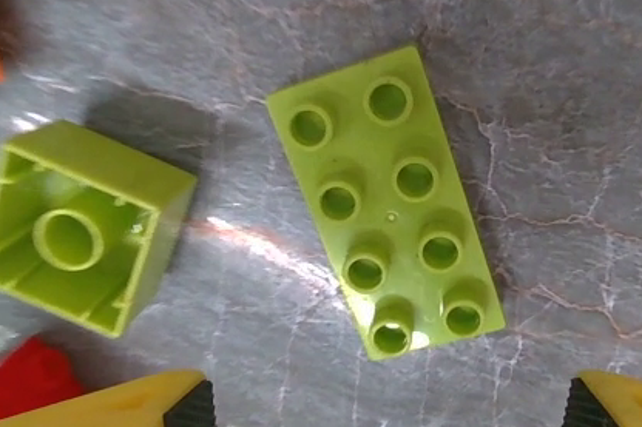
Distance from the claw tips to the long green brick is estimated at 4.1 cm.
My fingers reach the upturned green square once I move 6.2 cm to the left, 0.9 cm up and 3.6 cm forward.
